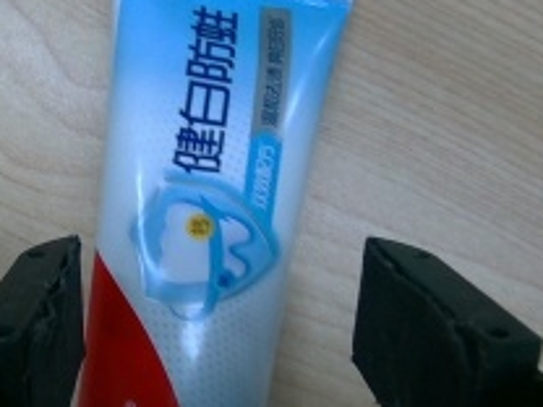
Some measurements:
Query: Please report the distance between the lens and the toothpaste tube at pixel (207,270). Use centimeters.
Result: 11.5
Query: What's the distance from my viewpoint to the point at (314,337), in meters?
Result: 0.144
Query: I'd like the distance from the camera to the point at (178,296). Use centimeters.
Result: 11.2
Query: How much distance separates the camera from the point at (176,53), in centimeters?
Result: 12.6
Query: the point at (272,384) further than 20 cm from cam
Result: no
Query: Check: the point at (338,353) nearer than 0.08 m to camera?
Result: no
